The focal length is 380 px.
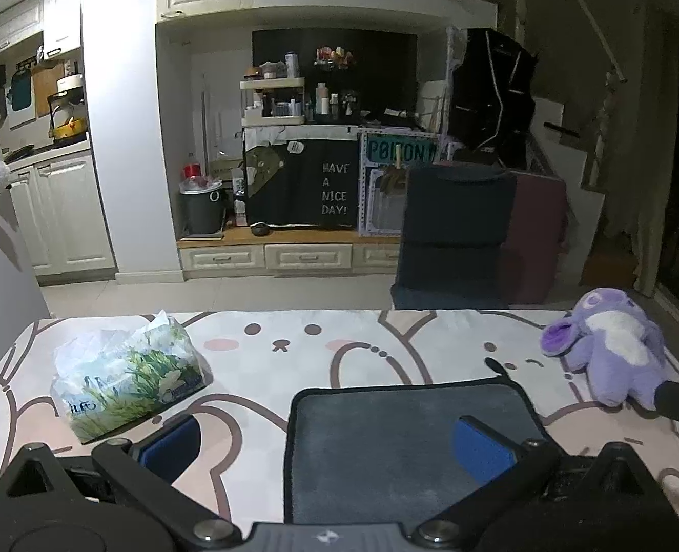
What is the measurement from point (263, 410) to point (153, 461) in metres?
0.336

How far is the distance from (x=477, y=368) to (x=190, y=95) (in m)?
2.277

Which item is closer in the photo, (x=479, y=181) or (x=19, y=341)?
(x=19, y=341)

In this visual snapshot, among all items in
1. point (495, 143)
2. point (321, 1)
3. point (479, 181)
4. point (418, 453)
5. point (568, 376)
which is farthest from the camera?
point (495, 143)

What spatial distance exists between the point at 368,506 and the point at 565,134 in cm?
227.4

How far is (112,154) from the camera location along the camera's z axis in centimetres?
176.2

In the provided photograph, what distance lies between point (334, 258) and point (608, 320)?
5.754ft

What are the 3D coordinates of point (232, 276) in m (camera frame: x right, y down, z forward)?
(-0.624, -0.008, 2.196)

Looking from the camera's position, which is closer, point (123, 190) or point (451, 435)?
point (451, 435)

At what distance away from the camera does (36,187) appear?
1773 millimetres

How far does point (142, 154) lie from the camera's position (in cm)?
178.5

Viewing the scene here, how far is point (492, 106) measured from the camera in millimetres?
1724

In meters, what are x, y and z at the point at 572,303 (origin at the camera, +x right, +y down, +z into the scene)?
(1.496, 0.126, 2.135)

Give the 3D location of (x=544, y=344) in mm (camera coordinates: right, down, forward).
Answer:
(320, 97, 528)

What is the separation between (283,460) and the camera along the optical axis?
340mm

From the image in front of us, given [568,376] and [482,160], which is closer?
[568,376]

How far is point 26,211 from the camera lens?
1.831m

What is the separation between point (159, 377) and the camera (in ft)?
1.249

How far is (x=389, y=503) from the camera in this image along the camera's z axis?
0.972 feet

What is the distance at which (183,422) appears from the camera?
0.122 metres

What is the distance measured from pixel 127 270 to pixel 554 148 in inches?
104.13

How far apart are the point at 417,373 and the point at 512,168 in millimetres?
1807

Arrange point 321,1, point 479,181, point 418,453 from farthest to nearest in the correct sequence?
point 321,1 → point 479,181 → point 418,453
